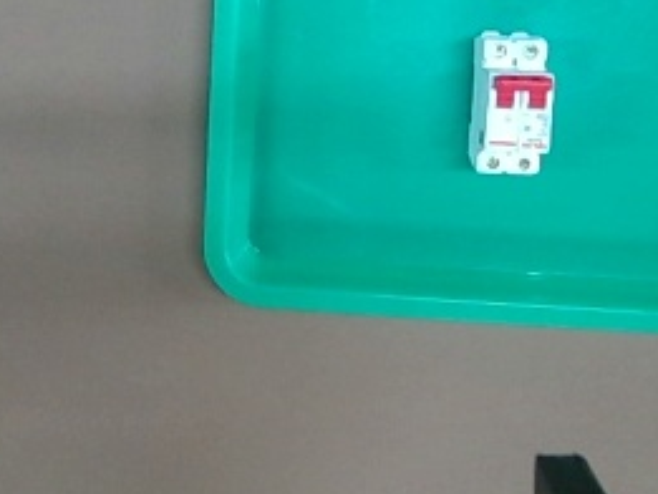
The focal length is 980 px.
| farther from viewpoint point [477, 192] vs point [563, 465] | point [477, 192] |
| point [369, 270] depth (from camera) | 0.610 m |
| camera-to-point [515, 21] distance | 0.573 m |
| point [369, 270] ↔ point [341, 122] distance | 0.093 m |
| depth at point [331, 301] | 0.596 m |
| depth reading for point [210, 149] | 0.578 m |
